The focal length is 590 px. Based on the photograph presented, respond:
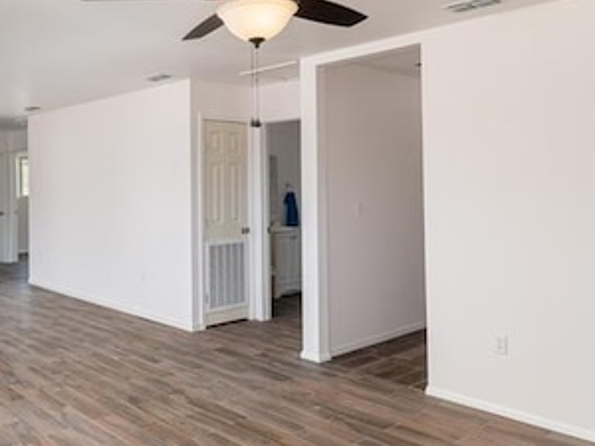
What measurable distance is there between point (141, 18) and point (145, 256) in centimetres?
344

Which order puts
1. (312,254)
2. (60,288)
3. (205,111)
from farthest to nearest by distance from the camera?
(60,288)
(205,111)
(312,254)

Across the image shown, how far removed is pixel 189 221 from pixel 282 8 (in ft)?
12.6

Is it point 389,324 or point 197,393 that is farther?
point 389,324

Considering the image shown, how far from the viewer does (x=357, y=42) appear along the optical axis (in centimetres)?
455

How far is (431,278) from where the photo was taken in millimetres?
4446

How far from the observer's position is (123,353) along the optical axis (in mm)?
5038

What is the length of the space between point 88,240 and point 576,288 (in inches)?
208

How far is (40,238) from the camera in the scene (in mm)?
7854

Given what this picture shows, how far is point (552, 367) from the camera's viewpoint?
13.1 feet

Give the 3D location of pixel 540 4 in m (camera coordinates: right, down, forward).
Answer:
(1.38, -1.29, 3.76)

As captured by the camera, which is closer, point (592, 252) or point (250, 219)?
point (592, 252)

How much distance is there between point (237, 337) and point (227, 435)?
2236 mm

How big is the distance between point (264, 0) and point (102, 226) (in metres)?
5.27

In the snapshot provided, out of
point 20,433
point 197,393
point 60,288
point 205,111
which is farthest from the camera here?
point 60,288

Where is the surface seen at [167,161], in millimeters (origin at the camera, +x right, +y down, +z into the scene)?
(-1374, -646, 6050)

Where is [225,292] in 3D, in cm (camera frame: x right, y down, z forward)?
(-80, 73, 633)

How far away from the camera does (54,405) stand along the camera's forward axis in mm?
3798

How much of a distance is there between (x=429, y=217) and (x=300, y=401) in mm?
1553

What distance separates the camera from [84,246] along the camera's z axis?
282 inches

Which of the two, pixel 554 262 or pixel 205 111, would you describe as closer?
pixel 554 262

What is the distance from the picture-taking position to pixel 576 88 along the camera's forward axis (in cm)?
374

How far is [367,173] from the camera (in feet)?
18.0
